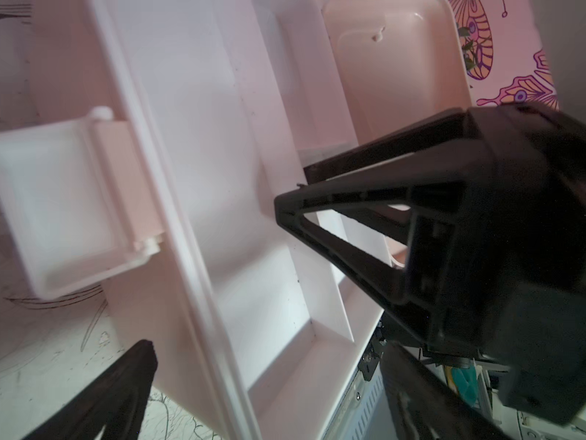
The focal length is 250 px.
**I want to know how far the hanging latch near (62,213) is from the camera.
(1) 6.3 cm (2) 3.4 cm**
1

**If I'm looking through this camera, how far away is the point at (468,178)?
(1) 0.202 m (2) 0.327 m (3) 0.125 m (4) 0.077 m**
4

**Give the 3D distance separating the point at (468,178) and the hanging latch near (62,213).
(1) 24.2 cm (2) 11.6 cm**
2

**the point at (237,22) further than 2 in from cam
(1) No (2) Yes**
2

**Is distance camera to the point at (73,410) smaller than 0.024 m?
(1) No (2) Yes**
1

